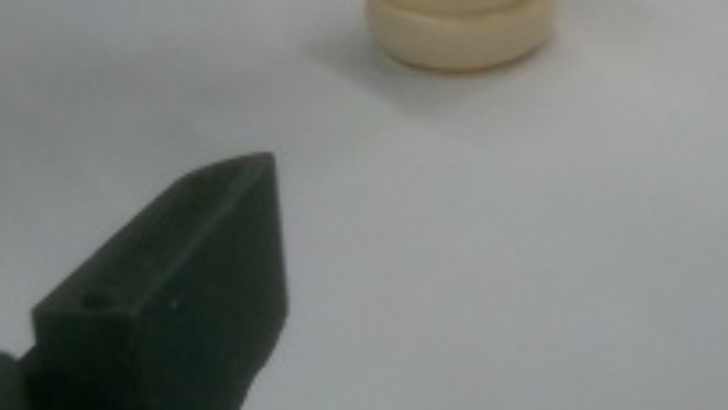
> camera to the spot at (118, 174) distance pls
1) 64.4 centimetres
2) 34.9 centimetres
2
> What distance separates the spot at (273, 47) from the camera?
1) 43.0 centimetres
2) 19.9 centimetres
1
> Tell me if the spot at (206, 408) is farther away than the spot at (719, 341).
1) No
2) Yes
1
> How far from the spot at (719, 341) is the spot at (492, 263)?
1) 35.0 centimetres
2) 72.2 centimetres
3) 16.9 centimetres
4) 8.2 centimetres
4
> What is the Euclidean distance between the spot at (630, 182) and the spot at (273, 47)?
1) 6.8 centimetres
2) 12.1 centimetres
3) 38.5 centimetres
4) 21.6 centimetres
4
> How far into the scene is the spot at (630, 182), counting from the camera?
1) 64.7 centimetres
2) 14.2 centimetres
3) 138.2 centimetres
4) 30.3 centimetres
4
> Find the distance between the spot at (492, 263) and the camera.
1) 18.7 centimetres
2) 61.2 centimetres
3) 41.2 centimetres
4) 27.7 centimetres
4
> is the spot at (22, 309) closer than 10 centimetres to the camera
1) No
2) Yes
1
